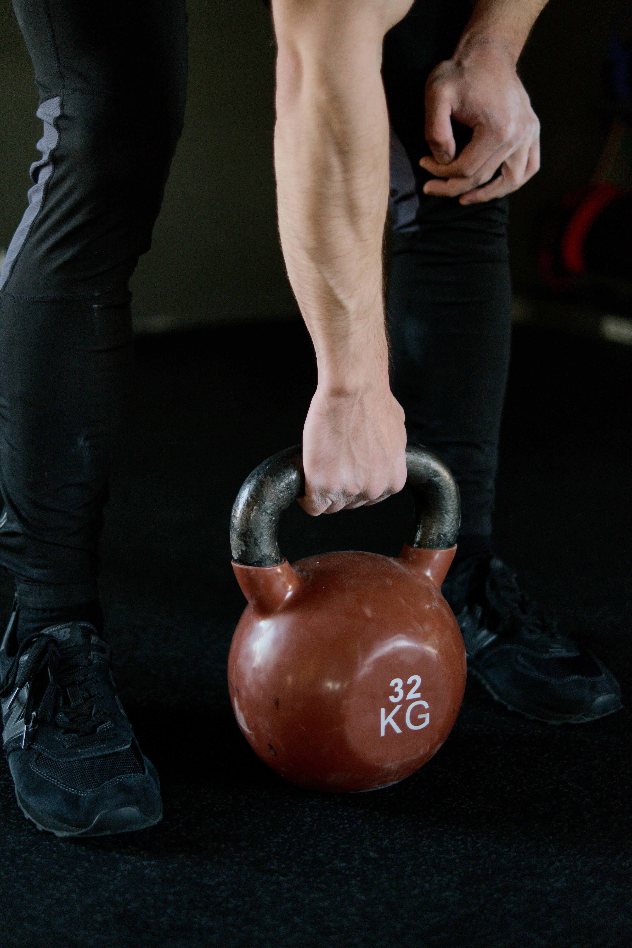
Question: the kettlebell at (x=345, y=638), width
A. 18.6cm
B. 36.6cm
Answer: A

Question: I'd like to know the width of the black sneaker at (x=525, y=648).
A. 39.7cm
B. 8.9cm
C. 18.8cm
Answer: B

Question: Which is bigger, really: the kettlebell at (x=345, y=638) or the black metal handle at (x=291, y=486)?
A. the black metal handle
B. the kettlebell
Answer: B

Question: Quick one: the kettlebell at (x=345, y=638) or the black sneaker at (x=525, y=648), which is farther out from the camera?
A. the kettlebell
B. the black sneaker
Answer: B

